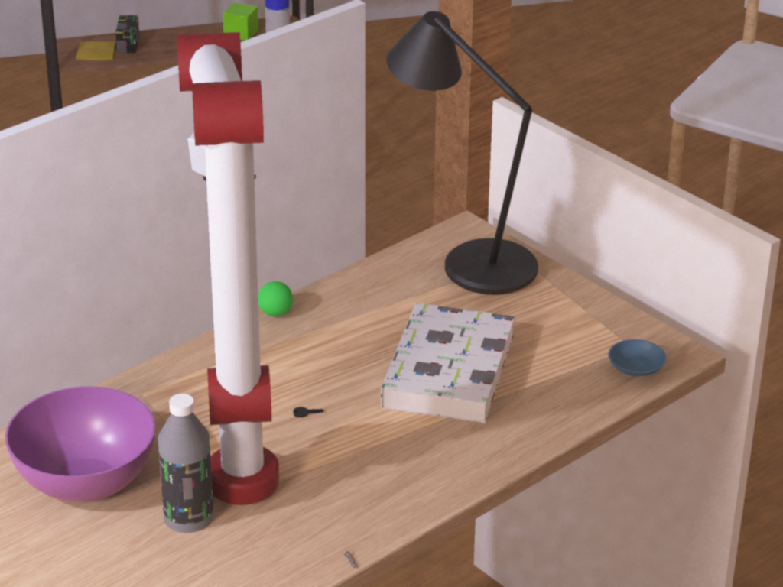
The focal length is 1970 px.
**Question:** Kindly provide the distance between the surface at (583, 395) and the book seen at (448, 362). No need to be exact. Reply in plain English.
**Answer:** approx 0.2 metres

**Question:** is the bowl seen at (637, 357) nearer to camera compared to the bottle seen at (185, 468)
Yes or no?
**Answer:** No

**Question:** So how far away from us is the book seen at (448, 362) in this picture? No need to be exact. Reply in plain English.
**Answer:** The camera is 2.8 metres from the book seen at (448, 362).

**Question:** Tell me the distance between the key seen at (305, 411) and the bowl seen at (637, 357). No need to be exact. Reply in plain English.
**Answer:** About 0.5 metres.

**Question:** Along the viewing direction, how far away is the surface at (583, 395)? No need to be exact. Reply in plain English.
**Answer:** That's 2.8 metres.

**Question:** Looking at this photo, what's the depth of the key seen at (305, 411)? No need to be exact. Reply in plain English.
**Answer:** The key seen at (305, 411) sits about 2.8 metres away.

